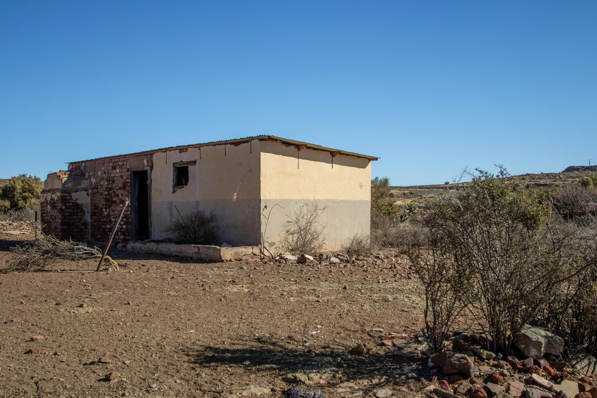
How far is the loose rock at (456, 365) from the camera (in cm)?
355.9
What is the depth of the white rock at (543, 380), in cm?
345.1
